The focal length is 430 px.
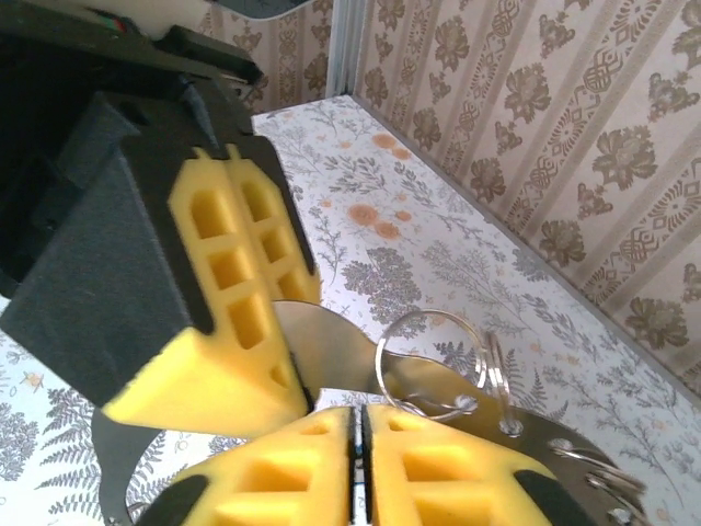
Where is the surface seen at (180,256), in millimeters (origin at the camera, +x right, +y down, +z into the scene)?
(-31, -1, 77)

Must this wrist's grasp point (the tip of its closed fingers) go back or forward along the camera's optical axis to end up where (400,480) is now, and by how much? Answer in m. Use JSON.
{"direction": "back", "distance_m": 0.032}

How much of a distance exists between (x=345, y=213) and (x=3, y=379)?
40.0 centimetres

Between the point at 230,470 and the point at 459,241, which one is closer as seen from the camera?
the point at 230,470

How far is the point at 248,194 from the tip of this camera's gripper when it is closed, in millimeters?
60

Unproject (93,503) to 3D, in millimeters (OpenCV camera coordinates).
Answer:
(-202, 187, 329)

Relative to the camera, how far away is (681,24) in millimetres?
383

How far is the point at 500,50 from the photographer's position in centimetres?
54.0

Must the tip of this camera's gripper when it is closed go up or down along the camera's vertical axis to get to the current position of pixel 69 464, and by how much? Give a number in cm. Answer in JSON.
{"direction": "down", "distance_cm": 12.8}

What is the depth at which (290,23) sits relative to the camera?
694mm

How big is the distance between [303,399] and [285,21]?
0.731 meters

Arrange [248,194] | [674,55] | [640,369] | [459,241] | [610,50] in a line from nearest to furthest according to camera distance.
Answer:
[248,194] → [674,55] → [610,50] → [640,369] → [459,241]

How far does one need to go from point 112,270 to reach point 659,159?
0.516 metres

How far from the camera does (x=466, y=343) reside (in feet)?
1.534

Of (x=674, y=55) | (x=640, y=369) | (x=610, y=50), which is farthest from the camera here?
(x=640, y=369)

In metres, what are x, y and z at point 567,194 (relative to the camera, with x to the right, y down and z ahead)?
(0.268, -0.085, 0.532)

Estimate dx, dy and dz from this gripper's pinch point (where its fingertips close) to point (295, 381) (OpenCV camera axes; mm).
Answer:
(-14, -9, 4)

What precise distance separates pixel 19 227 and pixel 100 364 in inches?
1.48

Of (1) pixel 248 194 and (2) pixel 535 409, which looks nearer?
(1) pixel 248 194

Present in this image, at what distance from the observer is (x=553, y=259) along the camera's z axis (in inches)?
22.91

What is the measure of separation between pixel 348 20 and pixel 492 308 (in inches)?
21.44

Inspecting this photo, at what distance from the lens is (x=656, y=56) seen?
40.6 cm

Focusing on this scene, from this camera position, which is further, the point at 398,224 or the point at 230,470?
the point at 398,224

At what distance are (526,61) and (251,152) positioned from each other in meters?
0.520

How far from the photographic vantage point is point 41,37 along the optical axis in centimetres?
6.6

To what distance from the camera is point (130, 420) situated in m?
0.088

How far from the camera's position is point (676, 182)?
0.428 meters
